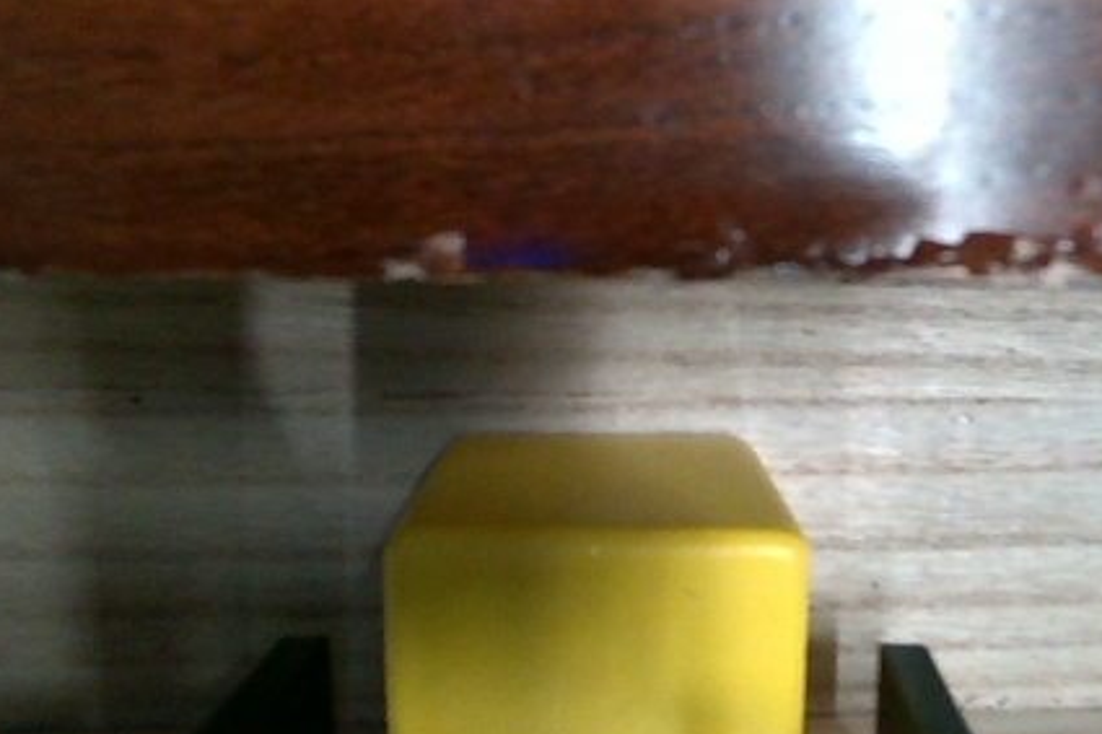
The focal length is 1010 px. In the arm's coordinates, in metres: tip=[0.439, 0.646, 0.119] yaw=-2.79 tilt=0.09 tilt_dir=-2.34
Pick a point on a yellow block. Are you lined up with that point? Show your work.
Yellow block: pixel (595, 683)
Going straight down, the gripper lands at: (614, 675)
Error right in the image ≈ -0.003 m
Error up in the image ≈ 0.020 m
Image right, in the arm's axes = (cos(yaw), sin(yaw)) = (cos(-2.79), sin(-2.79)) = (-0.939, -0.344)
Image up, in the arm's axes = (-sin(yaw), cos(yaw)) = (0.344, -0.939)
Move = error right × image right + error up × image up = -0.003 × (-0.939, -0.344) + 0.020 × (0.344, -0.939) = (0.010, -0.018) m
Target = tip + move = (0.439, 0.646) + (0.010, -0.018) = (0.449, 0.628) m
Distance to move = √(0.010² + (-0.018)²) = 0.021 m
Lined up (within 0.02 m)? 0.021 ≥ 0.02, so no
